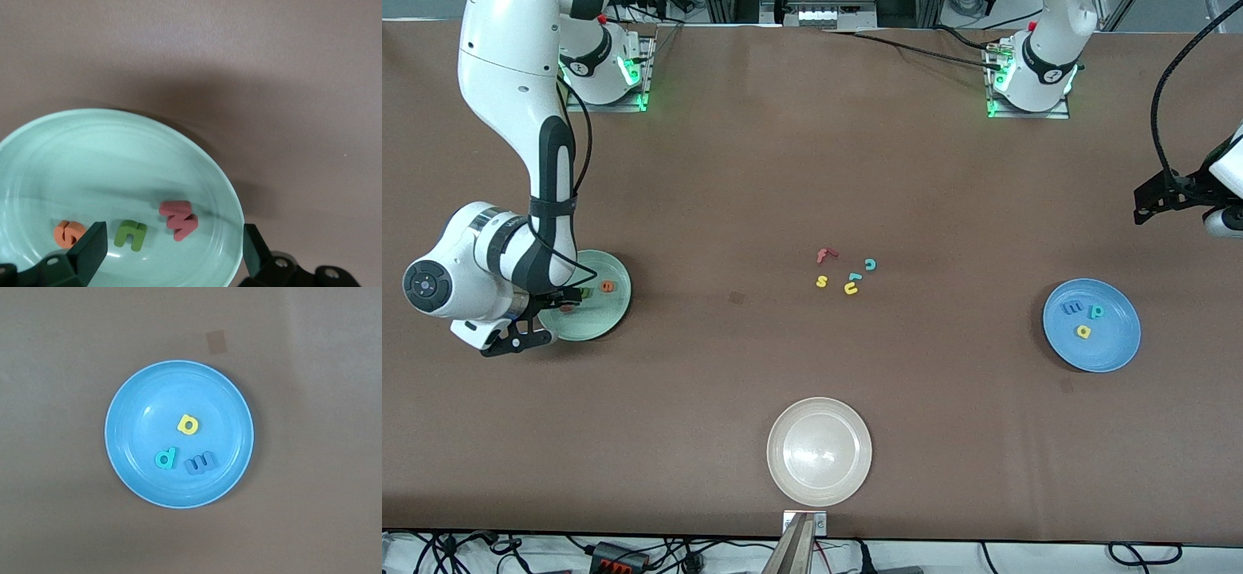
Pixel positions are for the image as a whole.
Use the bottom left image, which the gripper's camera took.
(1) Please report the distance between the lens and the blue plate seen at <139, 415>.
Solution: 54.4 cm.
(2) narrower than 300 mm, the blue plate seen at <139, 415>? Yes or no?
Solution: Yes.
